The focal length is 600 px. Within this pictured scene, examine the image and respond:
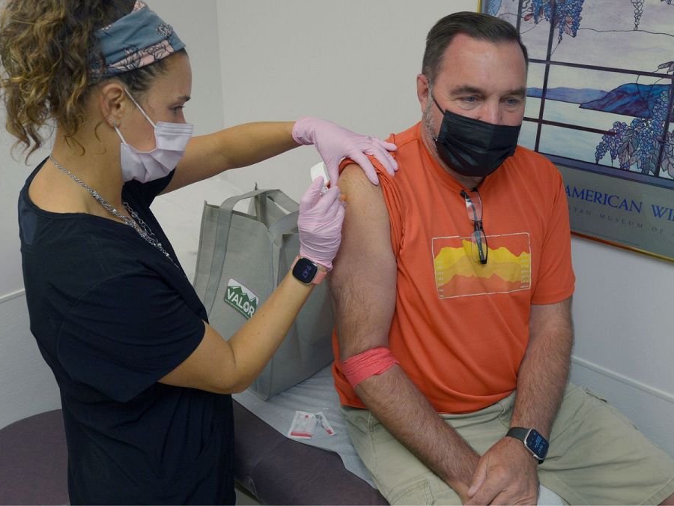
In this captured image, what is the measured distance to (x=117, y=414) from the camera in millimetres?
1142

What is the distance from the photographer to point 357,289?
1394mm

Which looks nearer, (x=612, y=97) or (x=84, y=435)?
(x=84, y=435)

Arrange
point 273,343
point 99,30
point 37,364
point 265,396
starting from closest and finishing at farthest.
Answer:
1. point 99,30
2. point 273,343
3. point 265,396
4. point 37,364

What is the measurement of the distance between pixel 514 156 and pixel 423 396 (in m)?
0.67

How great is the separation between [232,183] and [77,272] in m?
1.86

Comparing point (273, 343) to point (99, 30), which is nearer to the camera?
point (99, 30)

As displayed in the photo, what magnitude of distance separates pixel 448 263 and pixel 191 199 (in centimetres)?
145

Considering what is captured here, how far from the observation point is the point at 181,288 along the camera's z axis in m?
1.15

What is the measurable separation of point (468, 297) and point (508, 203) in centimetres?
26

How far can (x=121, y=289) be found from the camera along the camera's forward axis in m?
0.99

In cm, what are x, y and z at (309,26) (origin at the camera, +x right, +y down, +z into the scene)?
(-10, -86, 229)

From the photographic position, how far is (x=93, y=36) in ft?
3.27

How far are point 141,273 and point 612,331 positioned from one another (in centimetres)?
145

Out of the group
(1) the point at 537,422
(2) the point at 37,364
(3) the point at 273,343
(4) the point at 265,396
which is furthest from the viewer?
(2) the point at 37,364

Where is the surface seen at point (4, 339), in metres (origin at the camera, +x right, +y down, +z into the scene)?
(-1.13, 0.29, 2.07)

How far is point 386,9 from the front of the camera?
203cm

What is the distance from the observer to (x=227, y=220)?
5.67ft

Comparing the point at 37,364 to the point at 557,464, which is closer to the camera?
the point at 557,464

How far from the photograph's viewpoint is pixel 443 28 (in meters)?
1.43

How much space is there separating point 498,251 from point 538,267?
0.15 metres

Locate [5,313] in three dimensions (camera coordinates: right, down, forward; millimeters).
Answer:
(-1124, 206, 2059)

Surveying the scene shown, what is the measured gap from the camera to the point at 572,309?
1.90 m
